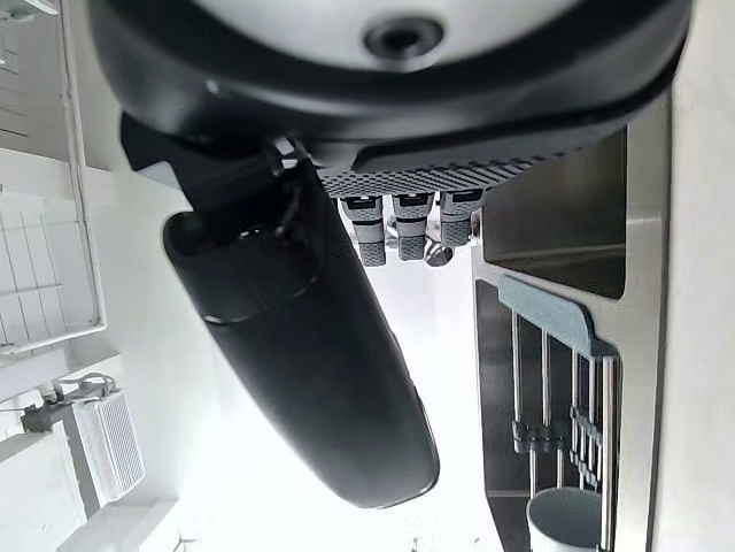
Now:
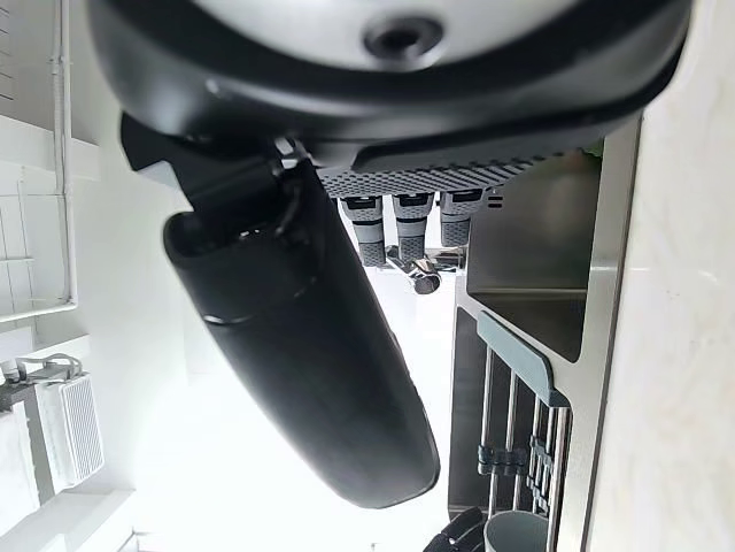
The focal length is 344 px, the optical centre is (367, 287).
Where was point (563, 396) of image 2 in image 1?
[606, 343]
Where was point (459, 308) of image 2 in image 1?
[478, 281]
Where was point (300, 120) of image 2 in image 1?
on the gripper
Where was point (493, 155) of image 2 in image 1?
on the gripper
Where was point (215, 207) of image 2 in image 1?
on the gripper
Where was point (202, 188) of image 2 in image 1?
on the gripper
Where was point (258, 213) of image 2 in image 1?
on the gripper
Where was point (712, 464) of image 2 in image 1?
out of view
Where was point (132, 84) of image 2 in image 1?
on the gripper
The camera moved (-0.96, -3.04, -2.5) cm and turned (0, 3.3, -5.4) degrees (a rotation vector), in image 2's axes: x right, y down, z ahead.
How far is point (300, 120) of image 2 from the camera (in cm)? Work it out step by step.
Match in image 1: it moves with the camera, so can't triangulate
Depth ≈ 5.0 cm
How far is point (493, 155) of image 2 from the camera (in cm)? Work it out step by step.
Match in image 1: it moves with the camera, so can't triangulate
Depth ≈ 6.2 cm
